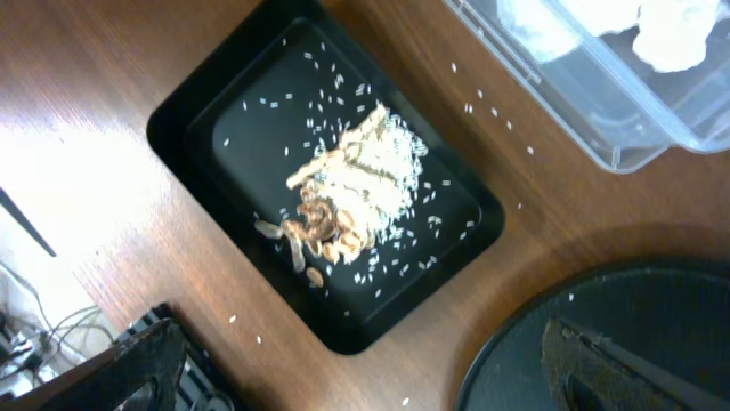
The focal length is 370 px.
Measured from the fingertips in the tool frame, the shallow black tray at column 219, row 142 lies 13.7 cm to the left, 2.7 cm down and 26.8 cm forward.
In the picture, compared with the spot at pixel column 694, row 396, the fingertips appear higher.
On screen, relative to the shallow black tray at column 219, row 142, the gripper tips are lower.
